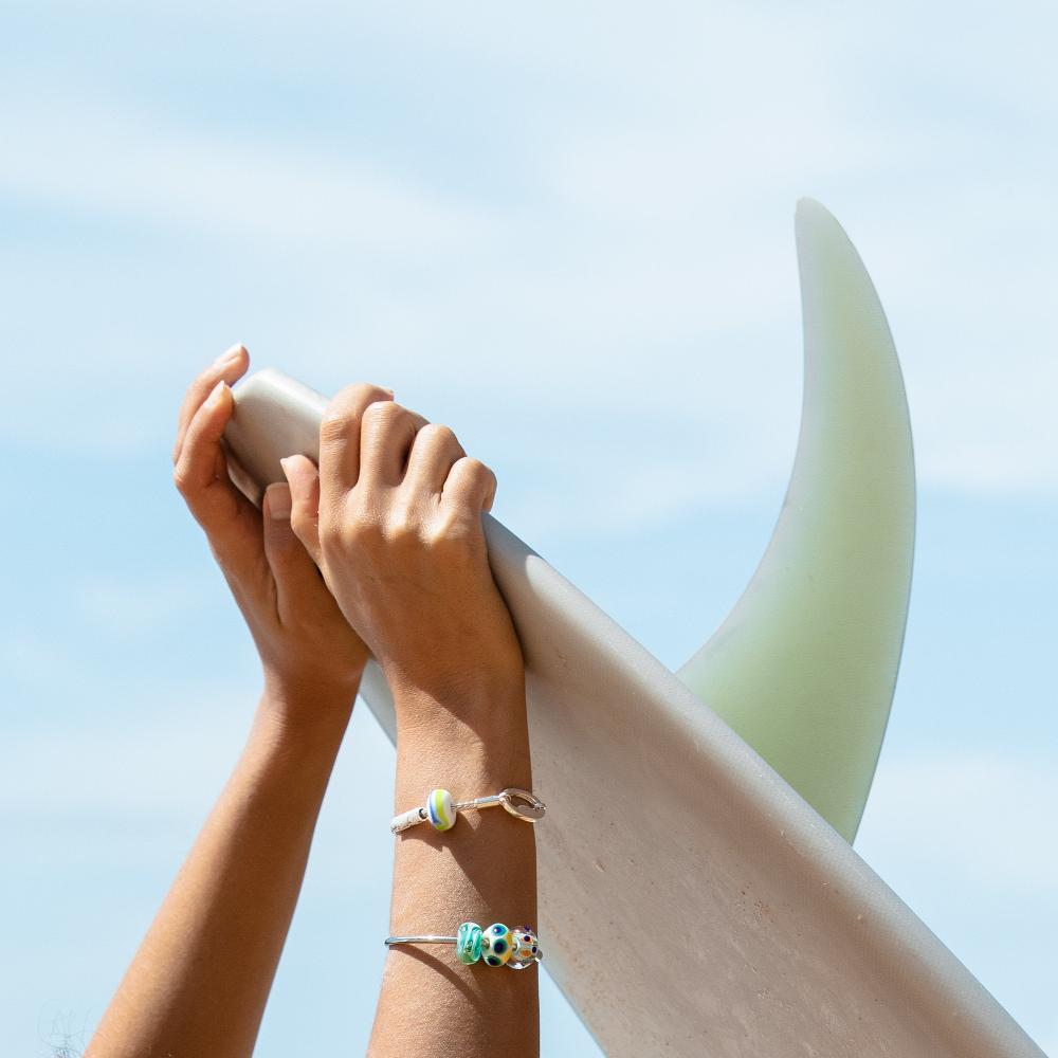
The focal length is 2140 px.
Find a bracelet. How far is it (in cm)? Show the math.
Location: (487, 944)
Edge pixels: (387, 937), (542, 950)
Apparent size = √((542 − 387)² + (950 − 937)²) = 156 px
Actual size ≈ 6.2 cm
Distance = focal length × actual size ÷ apparent size = 2140 × 6.2 ÷ 156 = 85.1 cm
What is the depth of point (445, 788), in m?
0.889
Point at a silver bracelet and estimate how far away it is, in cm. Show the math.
Location: (452, 808)
Edge pixels: (393, 818), (542, 801)
Apparent size = √((542 − 393)² + (818 − 801)²) = 150 px
Actual size ≈ 6.2 cm
Distance = focal length × actual size ÷ apparent size = 2140 × 6.2 ÷ 150 = 88.5 cm
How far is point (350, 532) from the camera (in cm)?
91.8
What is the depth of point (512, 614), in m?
0.933
